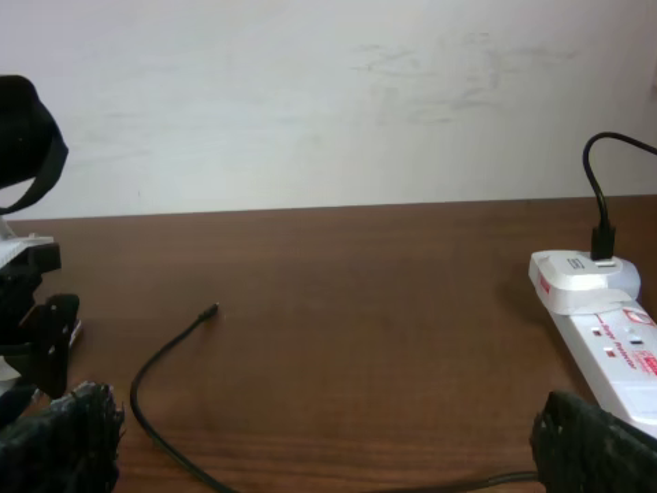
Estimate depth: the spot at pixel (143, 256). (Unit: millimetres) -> 546
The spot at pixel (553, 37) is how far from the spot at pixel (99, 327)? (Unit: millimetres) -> 588
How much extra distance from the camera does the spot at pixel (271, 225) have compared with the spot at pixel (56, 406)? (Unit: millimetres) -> 519
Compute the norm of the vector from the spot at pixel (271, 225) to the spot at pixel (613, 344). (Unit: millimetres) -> 412
